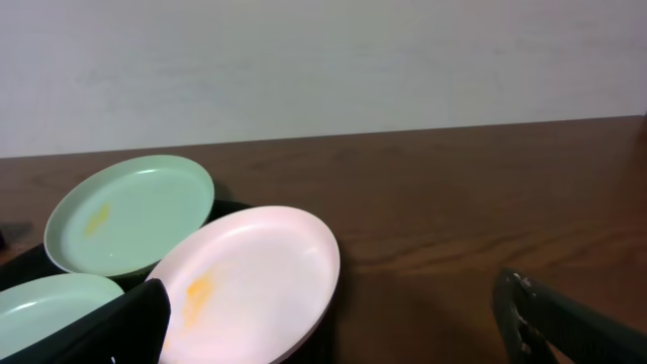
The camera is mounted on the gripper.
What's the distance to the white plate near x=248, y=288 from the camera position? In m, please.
0.301 meters
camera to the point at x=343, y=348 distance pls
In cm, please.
25.9 centimeters
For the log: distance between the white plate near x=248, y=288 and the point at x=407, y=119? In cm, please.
42.2 centimeters
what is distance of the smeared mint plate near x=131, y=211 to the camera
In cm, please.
39.8 centimeters
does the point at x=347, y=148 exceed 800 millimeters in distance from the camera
no
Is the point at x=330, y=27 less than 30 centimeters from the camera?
no
